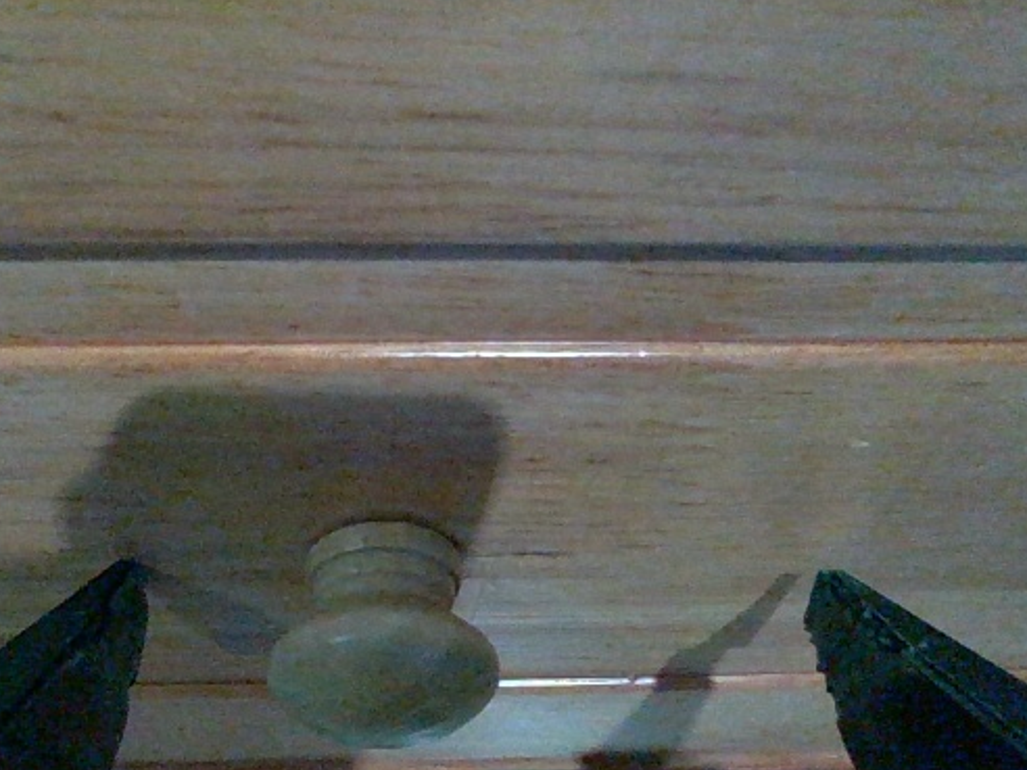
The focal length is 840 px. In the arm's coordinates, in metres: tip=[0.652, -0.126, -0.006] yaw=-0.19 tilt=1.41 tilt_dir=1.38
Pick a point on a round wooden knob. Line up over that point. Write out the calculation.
Round wooden knob: at (385, 650)
Where the gripper would land: (472, 598)
Gap right in the picture: about -0.011 m
Gap up in the picture: about -0.016 m
Picture right, in the arm's axes = (cos(yaw), sin(yaw)) = (cos(-0.19), sin(-0.19)) = (0.982, -0.189)
Picture up, in the arm's axes = (-sin(yaw), cos(yaw)) = (0.189, 0.982)
Move = gap right * picture right + gap up * picture up = -0.011 * (0.982, -0.189) + (-0.016) * (0.189, 0.982) = (-0.014, -0.014) m
Target = tip + move = (0.652, -0.126) + (-0.014, -0.014) = (0.638, -0.140) m
Distance to move = sqrt((-0.014)^2 + (-0.014)^2) = 0.01980 m
Already lined up (within 0.02 m)? 0.01980 < 0.02, so yes
